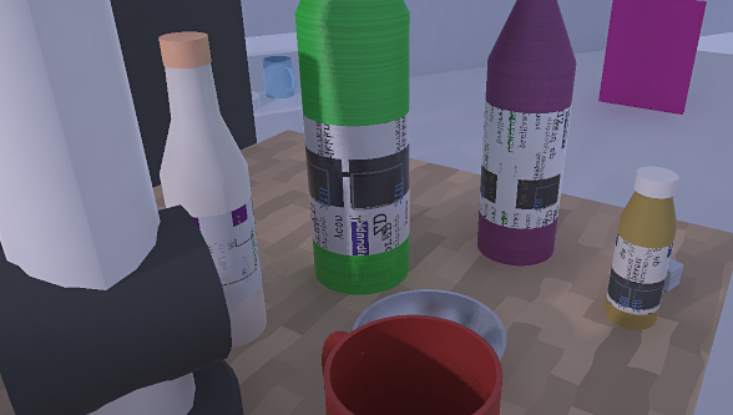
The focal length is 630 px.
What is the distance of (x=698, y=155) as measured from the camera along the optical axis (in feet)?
8.442

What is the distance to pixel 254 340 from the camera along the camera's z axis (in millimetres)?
506

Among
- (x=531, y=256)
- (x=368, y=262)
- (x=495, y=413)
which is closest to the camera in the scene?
(x=495, y=413)

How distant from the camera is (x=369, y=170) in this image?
505 millimetres

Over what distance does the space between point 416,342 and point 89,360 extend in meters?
0.169

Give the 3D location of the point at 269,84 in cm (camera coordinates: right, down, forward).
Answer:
(-22.5, -29.2, 152.7)

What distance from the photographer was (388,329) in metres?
0.356

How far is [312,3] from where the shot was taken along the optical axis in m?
0.465

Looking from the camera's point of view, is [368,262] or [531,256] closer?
[368,262]

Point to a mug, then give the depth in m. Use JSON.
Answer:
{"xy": [412, 395], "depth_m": 0.380}

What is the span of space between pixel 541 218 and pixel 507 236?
3.5 centimetres

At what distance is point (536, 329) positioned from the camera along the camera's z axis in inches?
19.79

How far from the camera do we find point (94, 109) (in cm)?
30.4

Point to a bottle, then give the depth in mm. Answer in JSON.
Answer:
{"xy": [642, 251], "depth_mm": 466}

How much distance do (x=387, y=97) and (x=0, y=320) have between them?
0.290 metres

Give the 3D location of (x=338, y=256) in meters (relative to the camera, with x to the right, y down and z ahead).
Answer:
(-0.023, 0.042, 0.544)

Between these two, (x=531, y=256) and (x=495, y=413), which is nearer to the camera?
(x=495, y=413)

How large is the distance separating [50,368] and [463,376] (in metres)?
0.210

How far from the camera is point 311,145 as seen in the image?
516 millimetres
